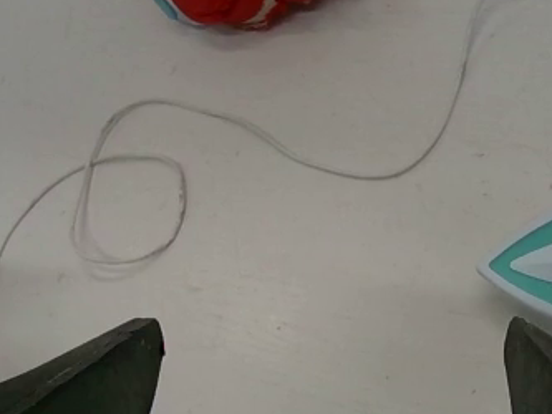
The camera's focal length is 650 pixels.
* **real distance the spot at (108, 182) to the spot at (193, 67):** 91 millimetres.
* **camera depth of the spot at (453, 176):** 314 millimetres.
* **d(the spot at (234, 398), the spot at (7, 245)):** 216 millimetres.
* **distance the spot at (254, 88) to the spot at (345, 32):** 63 millimetres.
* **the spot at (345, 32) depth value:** 381 millimetres.
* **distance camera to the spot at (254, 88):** 400 millimetres.
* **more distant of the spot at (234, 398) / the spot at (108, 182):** The spot at (108, 182).
